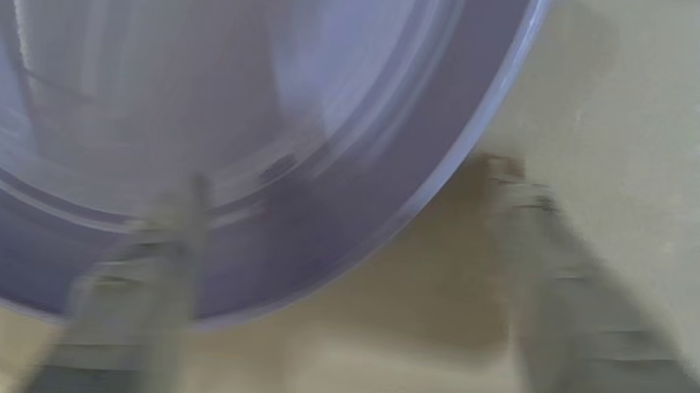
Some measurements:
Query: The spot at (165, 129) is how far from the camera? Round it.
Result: 14 centimetres
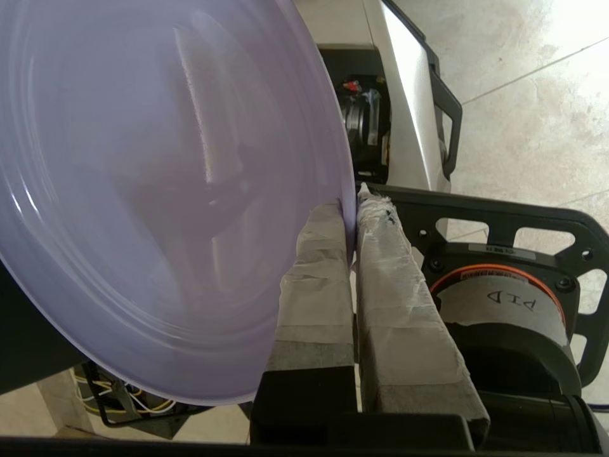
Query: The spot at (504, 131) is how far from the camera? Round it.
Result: 97 centimetres
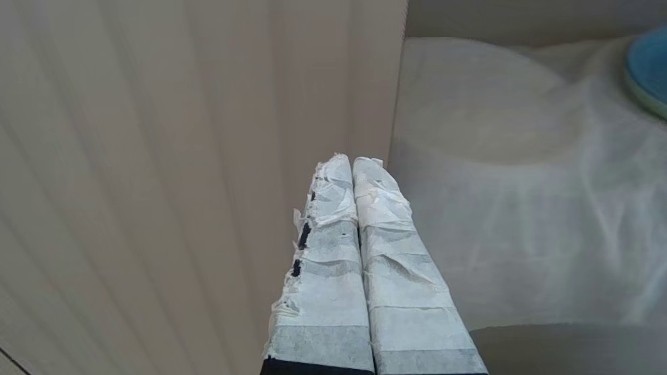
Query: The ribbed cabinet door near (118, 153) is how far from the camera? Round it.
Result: 29 centimetres
